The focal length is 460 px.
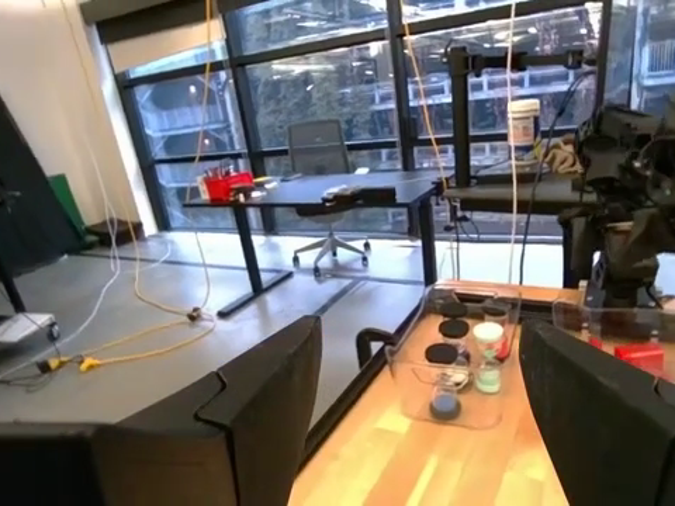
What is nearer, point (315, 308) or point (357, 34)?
point (315, 308)

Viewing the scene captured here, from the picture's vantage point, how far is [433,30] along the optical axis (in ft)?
10.669

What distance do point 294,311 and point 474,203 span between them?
1.975 meters

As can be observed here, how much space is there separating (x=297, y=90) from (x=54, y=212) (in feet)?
9.065

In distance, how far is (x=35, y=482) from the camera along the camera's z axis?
39 mm

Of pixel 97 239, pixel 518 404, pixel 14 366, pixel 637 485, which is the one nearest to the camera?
pixel 637 485

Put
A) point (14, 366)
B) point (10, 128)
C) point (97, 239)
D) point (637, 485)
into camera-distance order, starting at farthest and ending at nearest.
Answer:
point (97, 239) > point (10, 128) > point (14, 366) > point (637, 485)

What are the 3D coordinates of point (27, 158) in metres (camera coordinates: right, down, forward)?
(-2.897, -0.892, 4.523)

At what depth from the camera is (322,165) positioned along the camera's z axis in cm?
371.4

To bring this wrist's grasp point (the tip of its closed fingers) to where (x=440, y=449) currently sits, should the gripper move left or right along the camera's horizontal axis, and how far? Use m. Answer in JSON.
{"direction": "right", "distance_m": 0.118}

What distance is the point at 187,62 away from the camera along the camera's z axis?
14.452ft

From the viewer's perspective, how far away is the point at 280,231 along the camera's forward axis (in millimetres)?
4564

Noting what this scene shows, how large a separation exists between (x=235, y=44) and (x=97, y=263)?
2463mm

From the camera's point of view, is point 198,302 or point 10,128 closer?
point 198,302

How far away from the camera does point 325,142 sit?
3706 millimetres

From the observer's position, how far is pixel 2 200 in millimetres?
2794

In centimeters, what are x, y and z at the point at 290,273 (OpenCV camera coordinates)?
(-36.2, 16.3, 367.2)

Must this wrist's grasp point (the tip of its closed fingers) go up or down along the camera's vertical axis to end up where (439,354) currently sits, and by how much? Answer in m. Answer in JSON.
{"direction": "down", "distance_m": 0.120}

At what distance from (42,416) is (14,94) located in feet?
11.017

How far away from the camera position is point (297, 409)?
0.284 ft

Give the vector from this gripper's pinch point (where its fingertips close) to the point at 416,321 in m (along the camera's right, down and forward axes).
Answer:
(0.135, 0.111, 0.759)

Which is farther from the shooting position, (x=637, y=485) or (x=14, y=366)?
(x=14, y=366)

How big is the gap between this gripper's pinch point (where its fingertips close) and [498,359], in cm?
64.4

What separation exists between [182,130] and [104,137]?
32.70 inches

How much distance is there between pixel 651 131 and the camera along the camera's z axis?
571 millimetres

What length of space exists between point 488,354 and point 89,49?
5218mm

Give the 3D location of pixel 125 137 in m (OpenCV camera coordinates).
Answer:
(-2.207, -1.219, 4.986)
